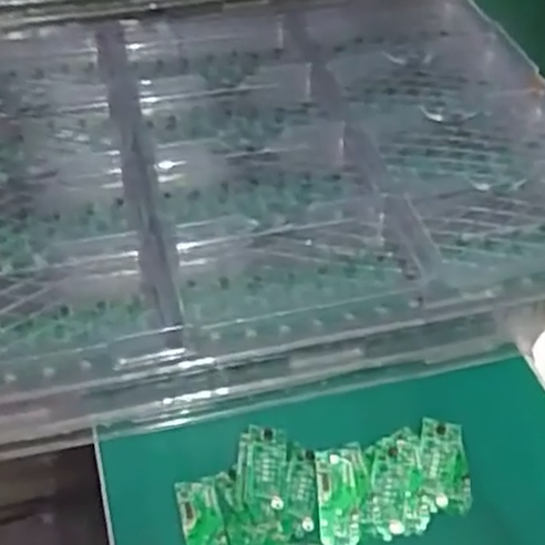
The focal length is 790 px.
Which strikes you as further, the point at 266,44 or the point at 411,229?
the point at 266,44

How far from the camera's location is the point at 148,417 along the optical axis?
501 mm

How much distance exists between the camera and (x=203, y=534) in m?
0.45

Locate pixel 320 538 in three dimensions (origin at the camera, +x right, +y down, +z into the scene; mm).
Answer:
(28, 153, 456)

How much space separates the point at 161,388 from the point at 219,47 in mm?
396

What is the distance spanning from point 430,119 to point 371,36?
157mm

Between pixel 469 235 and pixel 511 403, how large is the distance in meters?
0.12

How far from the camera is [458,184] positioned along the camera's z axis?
608 mm

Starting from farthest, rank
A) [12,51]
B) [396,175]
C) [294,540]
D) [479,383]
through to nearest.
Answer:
[12,51], [396,175], [479,383], [294,540]

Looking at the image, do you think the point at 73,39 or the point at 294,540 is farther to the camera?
the point at 73,39

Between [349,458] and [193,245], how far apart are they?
0.18 m

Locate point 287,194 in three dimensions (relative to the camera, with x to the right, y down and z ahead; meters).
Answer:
(0.012, -0.060, 0.602)

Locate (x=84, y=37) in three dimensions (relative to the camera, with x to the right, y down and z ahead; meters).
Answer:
(-0.178, -0.224, 0.748)

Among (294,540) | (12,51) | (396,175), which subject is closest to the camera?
(294,540)

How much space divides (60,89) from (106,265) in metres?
0.23

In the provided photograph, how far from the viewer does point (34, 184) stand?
23.71 inches

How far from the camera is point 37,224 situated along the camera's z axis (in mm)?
571

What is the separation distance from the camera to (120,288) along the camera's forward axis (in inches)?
21.18

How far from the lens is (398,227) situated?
1.879 feet

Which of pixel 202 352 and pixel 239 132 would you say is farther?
pixel 239 132

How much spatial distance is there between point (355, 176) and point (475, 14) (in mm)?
279

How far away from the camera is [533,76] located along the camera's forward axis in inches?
26.92

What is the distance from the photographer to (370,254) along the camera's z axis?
559mm
